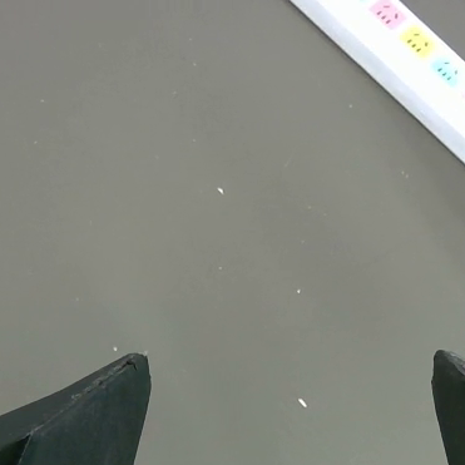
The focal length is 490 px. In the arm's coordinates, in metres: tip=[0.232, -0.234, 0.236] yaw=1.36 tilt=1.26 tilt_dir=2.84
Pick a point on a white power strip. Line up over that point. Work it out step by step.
White power strip: pixel (377, 31)
Where the gripper would land: (203, 438)
Offset right in the image: about 0.140 m
Offset up in the image: about 0.389 m
Image right, in the arm's axes = (cos(yaw), sin(yaw)) = (cos(1.36), sin(1.36)) = (0.209, 0.978)
Image up, in the arm's axes = (-sin(yaw), cos(yaw)) = (-0.978, 0.209)
Move = offset right * image right + offset up * image up = 0.140 * (0.209, 0.978) + 0.389 * (-0.978, 0.209) = (-0.351, 0.218) m
New position = tip + move = (0.232, -0.234) + (-0.351, 0.218) = (-0.119, -0.016) m
Distance to move = sqrt((-0.351)^2 + 0.218^2) = 0.413 m
Lined up before the move (within 0.02 m)? 0.413 >= 0.02, so no
